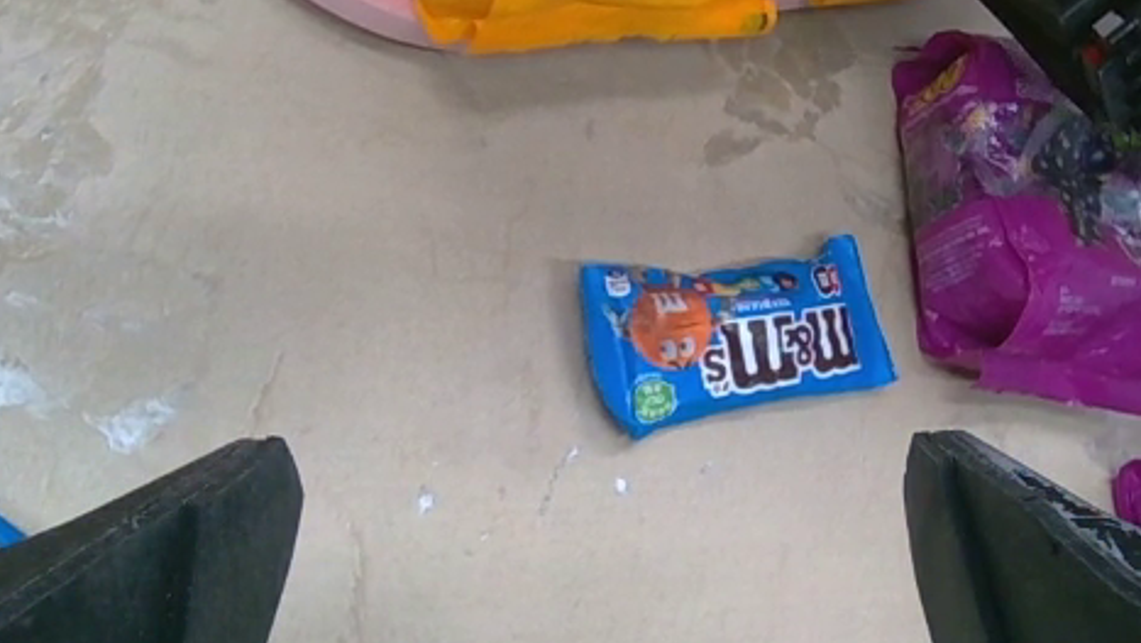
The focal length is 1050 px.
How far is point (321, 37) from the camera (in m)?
0.360
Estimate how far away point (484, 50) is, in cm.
33.5
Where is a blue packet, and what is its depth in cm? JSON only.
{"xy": [724, 341], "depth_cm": 38.5}
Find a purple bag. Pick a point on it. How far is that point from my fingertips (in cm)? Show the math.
Where the fingertips would meet: at (603, 457), depth ≈ 14.8 cm
Purple bag: at (1056, 267), depth ≈ 42.3 cm
Ahead = object depth - fingertip depth = 42.3 - 14.8 = 27.5 cm
Right of the fingertips ≈ 16.9 cm
Down from the fingertips ≈ -3.0 cm
Straight-line distance = sqrt(ahead^2 + right^2 + down^2) = sqrt(27.5^2 + 16.9^2 + (-3.0)^2) = 32.4 cm
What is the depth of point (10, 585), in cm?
8.8
